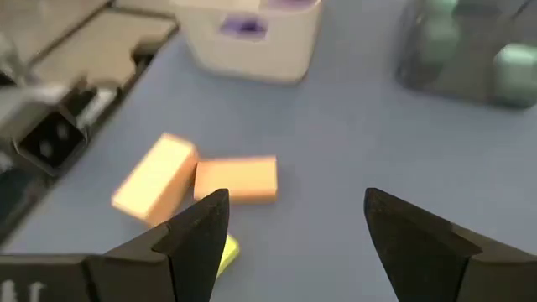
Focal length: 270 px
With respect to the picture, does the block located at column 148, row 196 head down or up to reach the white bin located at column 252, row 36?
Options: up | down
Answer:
up
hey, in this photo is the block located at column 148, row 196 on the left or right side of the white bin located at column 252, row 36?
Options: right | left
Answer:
left
